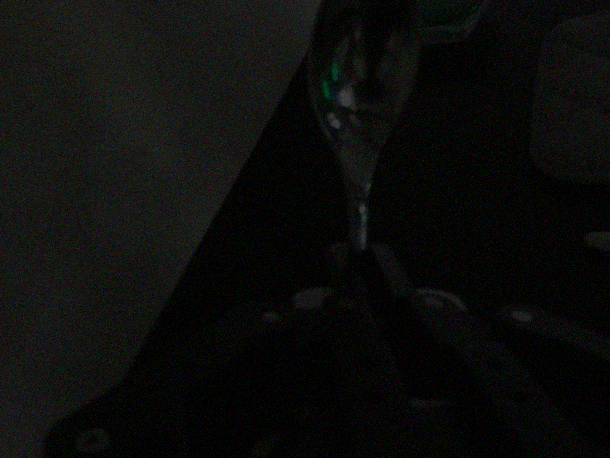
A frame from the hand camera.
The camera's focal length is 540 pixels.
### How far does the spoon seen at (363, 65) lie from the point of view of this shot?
approximately 16.6cm

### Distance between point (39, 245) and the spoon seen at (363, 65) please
approximately 25.9cm

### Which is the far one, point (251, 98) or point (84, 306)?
point (251, 98)

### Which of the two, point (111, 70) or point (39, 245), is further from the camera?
point (111, 70)

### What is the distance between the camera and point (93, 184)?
approximately 37.2cm

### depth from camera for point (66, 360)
approximately 35.0cm

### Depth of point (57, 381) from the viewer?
approximately 34.3cm

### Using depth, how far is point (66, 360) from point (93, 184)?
approximately 12.2cm

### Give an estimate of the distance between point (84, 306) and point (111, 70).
approximately 17.3cm

